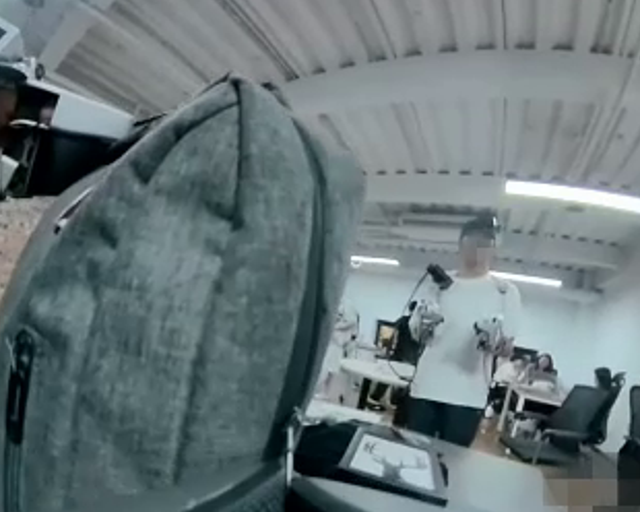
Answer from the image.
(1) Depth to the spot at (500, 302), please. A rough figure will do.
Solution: approximately 130 centimetres
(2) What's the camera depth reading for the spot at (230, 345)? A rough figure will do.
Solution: approximately 10 centimetres
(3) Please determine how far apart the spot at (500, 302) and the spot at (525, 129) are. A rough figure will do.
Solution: approximately 201 centimetres
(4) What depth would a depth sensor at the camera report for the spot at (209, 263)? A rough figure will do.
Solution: approximately 10 centimetres
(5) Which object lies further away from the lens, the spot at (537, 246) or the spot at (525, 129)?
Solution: the spot at (537, 246)
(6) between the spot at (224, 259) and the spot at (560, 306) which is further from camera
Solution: the spot at (560, 306)
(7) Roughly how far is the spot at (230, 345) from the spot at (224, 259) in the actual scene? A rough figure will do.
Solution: approximately 3 centimetres
